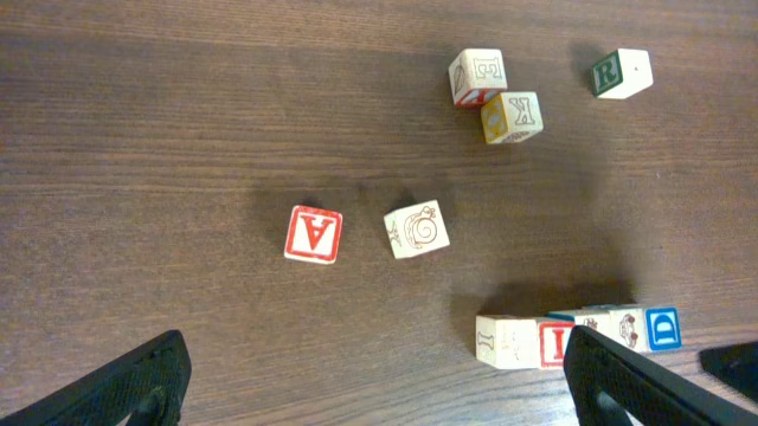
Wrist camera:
Confirm or deny: the snail-printed cube @ <417, 228> is wider than 2 cm. (Y/N)

Y.

Estimate how far from the lens the snail-printed cube @ <417, 228> is. (in cm) A rough figure will do.

24 cm.

How far away does the red-faced letter cube @ <315, 232> sit from the point where this was shot (cm)? A rough figure will do.

23 cm.

